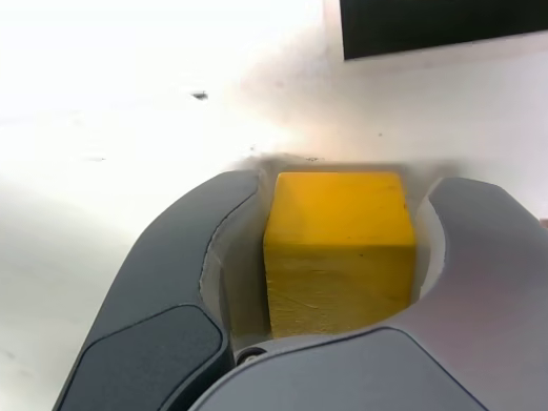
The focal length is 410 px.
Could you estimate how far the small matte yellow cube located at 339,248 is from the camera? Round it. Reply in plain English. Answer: About 11 cm from the camera.
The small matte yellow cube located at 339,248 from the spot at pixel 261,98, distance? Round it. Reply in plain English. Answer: Somewhere around 7 cm.
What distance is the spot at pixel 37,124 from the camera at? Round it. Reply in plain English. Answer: Somewhere near 16 cm.
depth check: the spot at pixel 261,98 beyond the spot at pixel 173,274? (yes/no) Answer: yes
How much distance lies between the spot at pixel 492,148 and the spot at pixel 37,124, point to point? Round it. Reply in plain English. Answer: approx 18 cm
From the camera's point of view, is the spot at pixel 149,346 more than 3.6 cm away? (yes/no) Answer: yes
